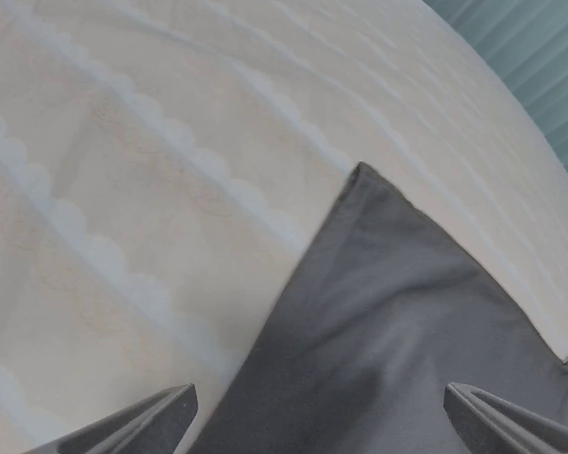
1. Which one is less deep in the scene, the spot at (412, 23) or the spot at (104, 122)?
Going with the spot at (104, 122).
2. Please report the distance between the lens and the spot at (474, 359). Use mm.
Maybe 156 millimetres.
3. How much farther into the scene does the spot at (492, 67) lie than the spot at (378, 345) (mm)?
863 millimetres, approximately.
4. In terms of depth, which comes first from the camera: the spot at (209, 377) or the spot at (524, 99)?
The spot at (209, 377) is in front.
